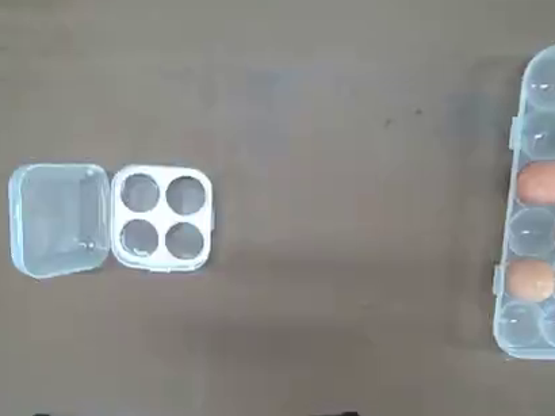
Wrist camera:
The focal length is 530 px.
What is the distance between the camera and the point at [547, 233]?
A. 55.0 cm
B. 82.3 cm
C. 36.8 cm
A

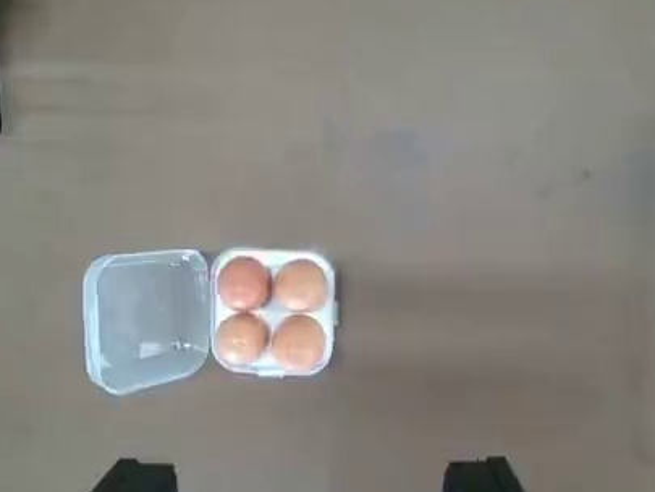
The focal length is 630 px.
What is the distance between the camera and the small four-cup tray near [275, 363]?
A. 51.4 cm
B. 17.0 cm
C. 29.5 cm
A

